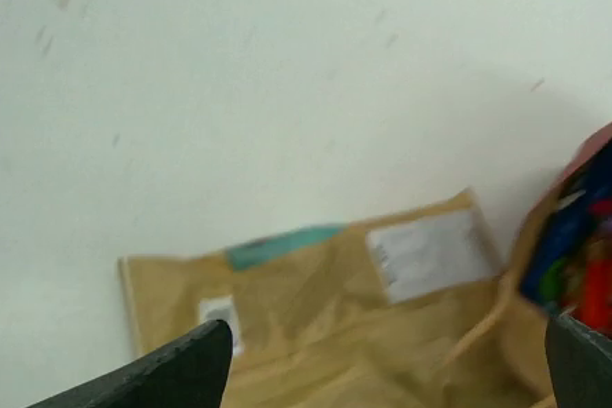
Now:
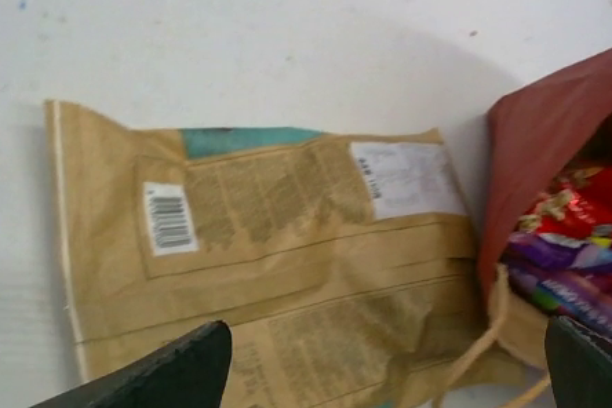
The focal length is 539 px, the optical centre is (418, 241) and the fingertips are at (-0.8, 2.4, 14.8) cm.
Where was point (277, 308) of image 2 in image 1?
[310, 392]
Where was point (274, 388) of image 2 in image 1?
out of view
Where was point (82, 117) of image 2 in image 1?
[146, 262]
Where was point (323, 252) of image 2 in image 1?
[344, 341]
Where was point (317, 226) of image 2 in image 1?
[337, 319]
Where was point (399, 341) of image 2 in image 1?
out of view
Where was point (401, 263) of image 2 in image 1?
[418, 341]
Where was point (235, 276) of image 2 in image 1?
[272, 371]
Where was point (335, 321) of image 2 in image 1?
[362, 399]
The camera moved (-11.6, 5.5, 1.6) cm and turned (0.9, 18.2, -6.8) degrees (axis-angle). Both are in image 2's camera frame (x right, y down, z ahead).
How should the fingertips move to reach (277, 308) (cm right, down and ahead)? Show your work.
Match in image 1: (310, 392)
Lens distortion: small
With the camera's turn undone = (310, 392) rotated by (-0.9, -18.2, 6.8) degrees = (91, 395)
Disparity in x = 91 - 277 = -186 px
Pixels from centre = 91 - 418 = -327 px
Depth = (focal length × move right - pixels from centre × move ahead) / disparity = (539 × (-11.6) - (-327) × 1.6) / (-186) = (-6252.4 - (-523.2)) / (-186) = -5729.2 / (-186) = 30.8 cm
Right of the camera = (x - centre x) × depth / focal length = (277 - 418) × 30.8 / 539 = -8.1 cm
Down from the camera = (y - centre y) × depth / focal length = (308 - 241) × 30.8 / 539 = 3.8 cm
From the fingertips = (right, down, depth) - fingertips = (-8.1, 3.8, 30.8) - (-0.8, 2.4, 14.8) = (-7.3, 1.4, 16.0) cm
Between the fingers? no
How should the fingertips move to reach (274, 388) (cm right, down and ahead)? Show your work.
Match in image 1: out of view, so can't triangulate
Depth by eye ≈ 29.1 cm
Right of the camera = (x - centre x) × depth / focal length = (274 - 418) × 29.1 / 539 = -7.8 cm
Down from the camera = (y - centre y) × depth / focal length = (388 - 241) × 29.1 / 539 = 7.9 cm
From the fingertips = (right, down, depth) - fingertips = (-7.8, 7.9, 29.1) - (-0.8, 2.4, 14.8) = (-7.0, 5.5, 14.3) cm
Between the fingers? no
